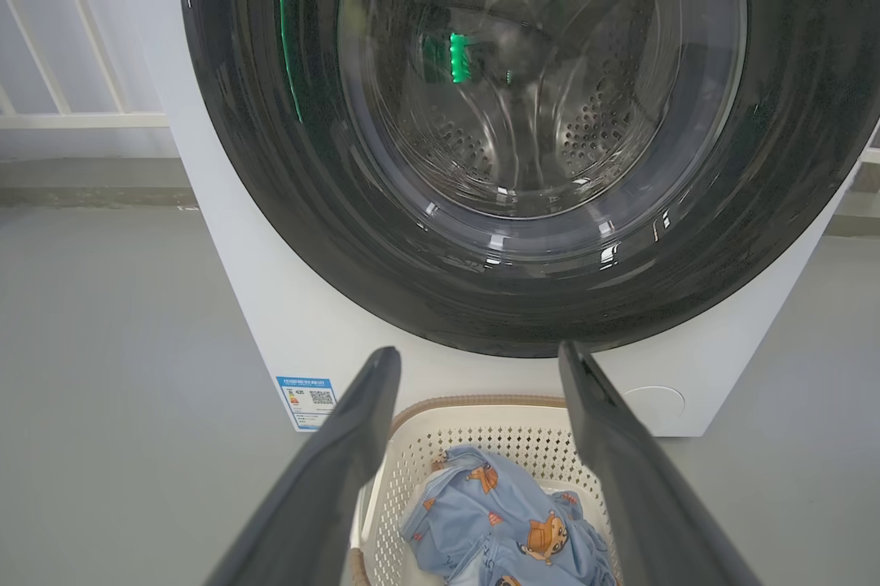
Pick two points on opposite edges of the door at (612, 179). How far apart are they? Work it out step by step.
Physical size ≈ 43.7 cm
Opposite edges: (241, 179), (843, 179)
Apparent size = 843 - 241 = 602 px
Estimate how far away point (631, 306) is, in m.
0.363
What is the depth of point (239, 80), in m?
0.265
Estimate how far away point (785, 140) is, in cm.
28.1
